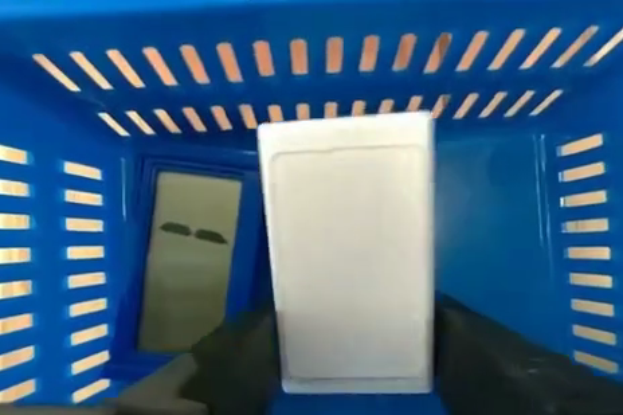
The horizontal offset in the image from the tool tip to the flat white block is 0.3 cm left.
